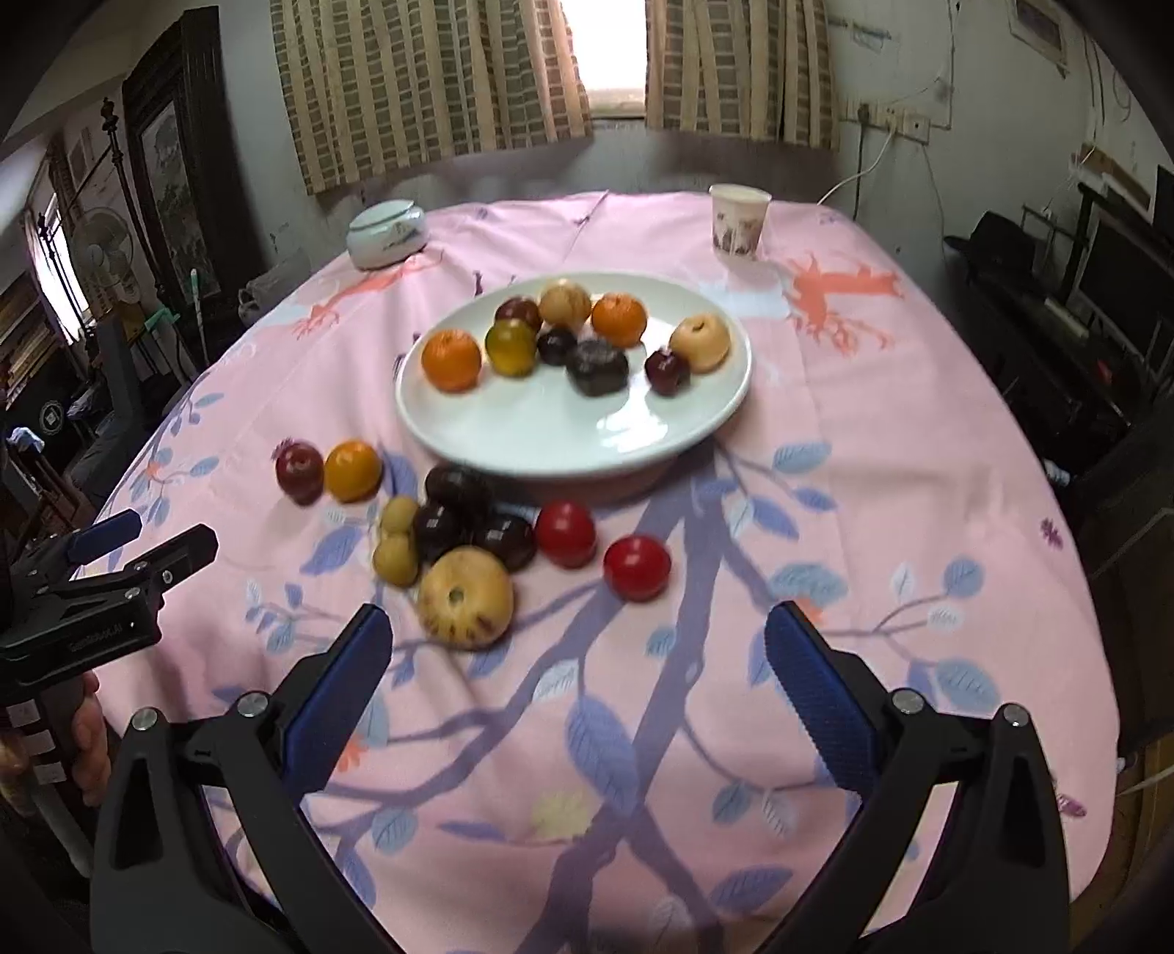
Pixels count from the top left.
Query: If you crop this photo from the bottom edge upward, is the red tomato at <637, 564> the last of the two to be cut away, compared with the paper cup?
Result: No.
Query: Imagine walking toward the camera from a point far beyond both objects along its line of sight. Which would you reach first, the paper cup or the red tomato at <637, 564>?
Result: The paper cup.
